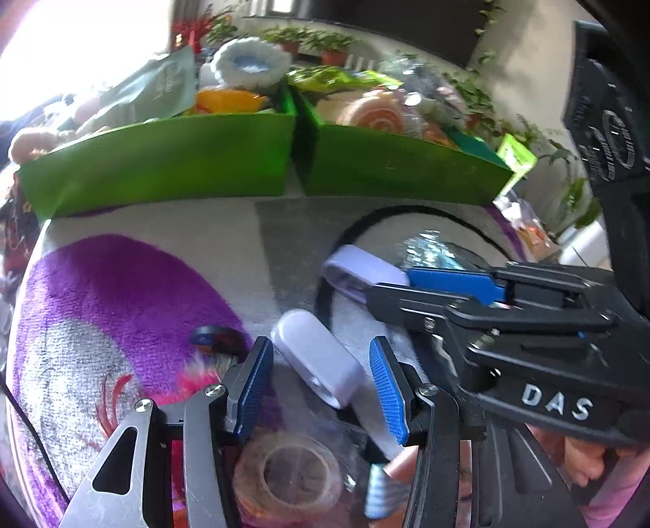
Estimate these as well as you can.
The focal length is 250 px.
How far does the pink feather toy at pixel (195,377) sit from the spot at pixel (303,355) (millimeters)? Around 56 mm.
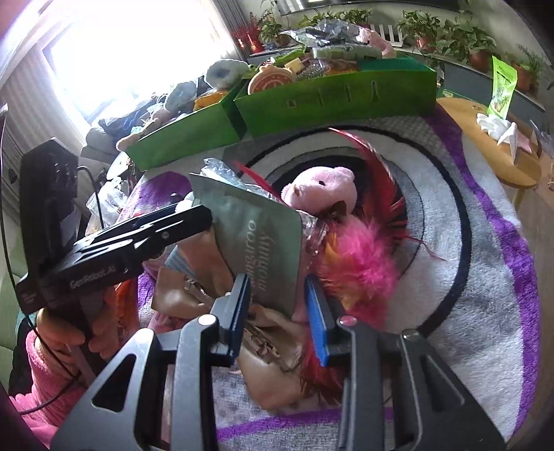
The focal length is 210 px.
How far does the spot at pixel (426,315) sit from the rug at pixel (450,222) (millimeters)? Around 80 mm.
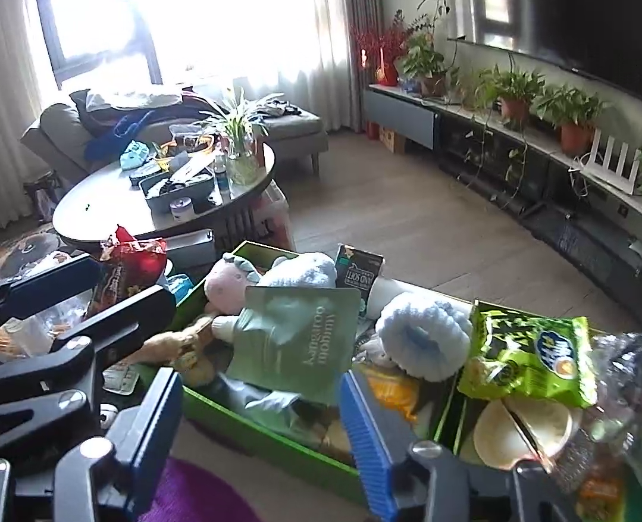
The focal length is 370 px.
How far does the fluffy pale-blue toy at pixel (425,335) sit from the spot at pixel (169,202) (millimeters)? Around 751 mm.
